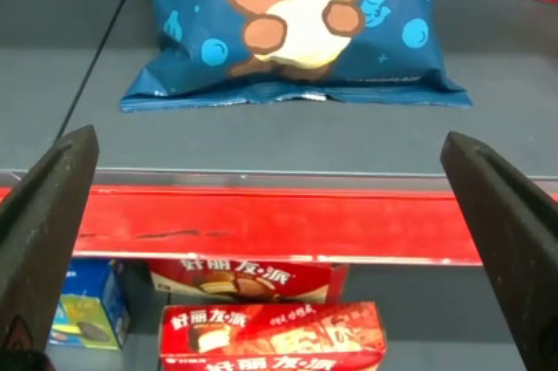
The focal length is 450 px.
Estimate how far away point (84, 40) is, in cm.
33.8
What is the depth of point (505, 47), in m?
0.327
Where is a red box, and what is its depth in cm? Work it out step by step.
Location: (238, 348)
Edges: (161, 350), (385, 346)
Span in the image = √((385 - 161)² + (350 - 346)²) = 224 px
Real span ≈ 23.7 cm
Distance from the camera = focal length × real span / span in the image = 450 × 23.7 / 224 = 47.6 cm
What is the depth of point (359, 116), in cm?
27.1
